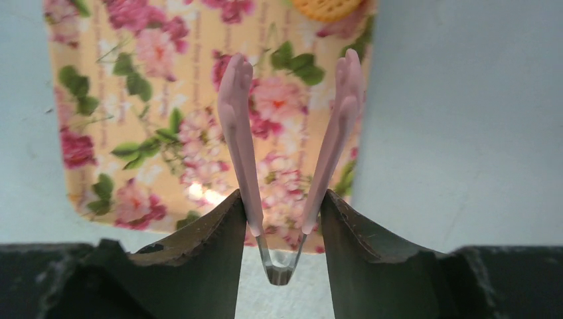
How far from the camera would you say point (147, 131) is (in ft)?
0.696

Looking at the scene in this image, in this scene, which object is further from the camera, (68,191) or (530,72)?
(68,191)

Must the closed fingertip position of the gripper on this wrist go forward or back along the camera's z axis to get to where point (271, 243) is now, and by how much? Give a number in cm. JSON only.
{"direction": "forward", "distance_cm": 6.0}

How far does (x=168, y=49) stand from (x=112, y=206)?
13.5 centimetres

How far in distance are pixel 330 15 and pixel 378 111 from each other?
0.224ft

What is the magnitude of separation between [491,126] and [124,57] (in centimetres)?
25.3

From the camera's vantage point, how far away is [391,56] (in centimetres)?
18.2

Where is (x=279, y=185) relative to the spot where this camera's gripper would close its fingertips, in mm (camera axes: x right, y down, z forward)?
(-2, 0, 60)

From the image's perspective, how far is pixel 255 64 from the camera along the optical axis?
189 mm

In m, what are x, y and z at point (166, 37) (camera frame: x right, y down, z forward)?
(-0.080, -0.083, 0.193)

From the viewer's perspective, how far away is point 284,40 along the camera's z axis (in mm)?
183

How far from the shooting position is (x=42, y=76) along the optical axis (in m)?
0.217

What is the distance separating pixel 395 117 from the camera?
190mm

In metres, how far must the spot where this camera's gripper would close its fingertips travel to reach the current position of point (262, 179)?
0.062

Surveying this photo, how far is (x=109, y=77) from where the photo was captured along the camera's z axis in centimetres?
20.6

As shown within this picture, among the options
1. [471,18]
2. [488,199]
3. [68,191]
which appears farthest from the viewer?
[68,191]

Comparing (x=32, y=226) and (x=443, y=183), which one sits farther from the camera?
(x=32, y=226)

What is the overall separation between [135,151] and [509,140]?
0.263 metres

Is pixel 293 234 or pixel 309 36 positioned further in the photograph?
pixel 293 234

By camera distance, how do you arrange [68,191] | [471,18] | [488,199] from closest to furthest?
[471,18] → [488,199] → [68,191]

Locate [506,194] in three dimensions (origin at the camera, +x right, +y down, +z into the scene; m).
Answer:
(0.152, 0.023, 0.192)

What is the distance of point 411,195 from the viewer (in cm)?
20.2

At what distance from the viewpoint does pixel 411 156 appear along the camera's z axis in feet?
0.640

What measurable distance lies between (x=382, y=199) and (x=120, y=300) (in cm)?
18.9

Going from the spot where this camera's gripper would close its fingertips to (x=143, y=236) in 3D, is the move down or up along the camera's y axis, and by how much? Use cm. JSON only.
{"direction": "down", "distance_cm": 4.7}

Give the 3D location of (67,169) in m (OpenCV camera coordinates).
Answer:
(-0.165, 0.007, 0.215)
